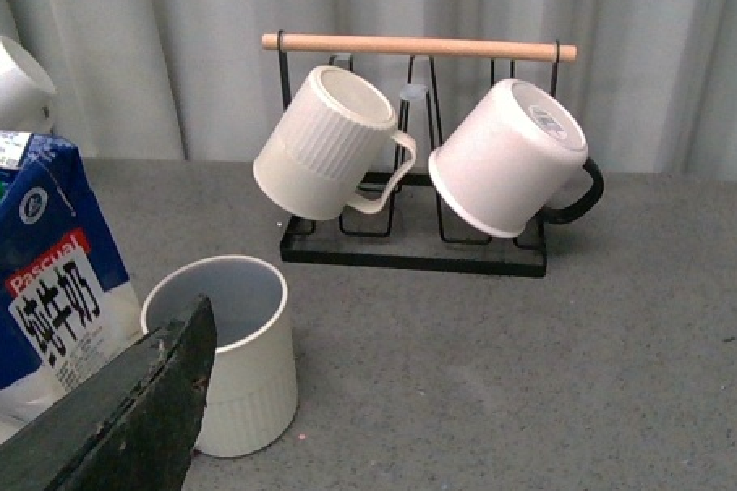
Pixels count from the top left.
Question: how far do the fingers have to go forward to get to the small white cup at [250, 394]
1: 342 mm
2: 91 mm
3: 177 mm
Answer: 3

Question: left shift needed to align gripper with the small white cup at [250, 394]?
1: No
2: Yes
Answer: 2

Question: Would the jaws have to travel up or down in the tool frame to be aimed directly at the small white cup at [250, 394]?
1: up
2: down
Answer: 2

